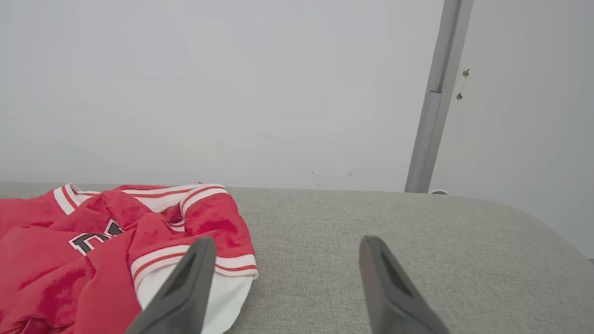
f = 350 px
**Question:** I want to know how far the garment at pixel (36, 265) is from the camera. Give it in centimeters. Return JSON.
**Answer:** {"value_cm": 22.8}

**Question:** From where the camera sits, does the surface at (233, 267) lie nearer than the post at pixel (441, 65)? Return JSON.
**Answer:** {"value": true}

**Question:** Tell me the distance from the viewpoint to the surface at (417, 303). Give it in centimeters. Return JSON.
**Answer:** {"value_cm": 7.9}

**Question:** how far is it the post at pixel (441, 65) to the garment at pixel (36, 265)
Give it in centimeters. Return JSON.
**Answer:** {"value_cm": 57.8}

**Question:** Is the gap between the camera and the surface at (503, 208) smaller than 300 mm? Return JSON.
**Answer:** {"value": false}

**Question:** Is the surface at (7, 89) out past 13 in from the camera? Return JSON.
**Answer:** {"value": true}

